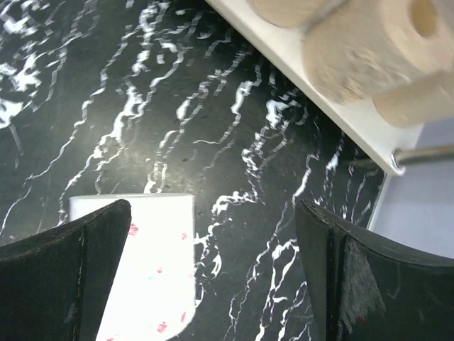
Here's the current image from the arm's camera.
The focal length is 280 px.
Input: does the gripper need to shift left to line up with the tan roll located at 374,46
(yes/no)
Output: no
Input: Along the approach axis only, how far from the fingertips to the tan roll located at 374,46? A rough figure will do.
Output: 16 centimetres
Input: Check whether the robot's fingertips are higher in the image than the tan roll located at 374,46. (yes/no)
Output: no
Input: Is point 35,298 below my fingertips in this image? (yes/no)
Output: yes
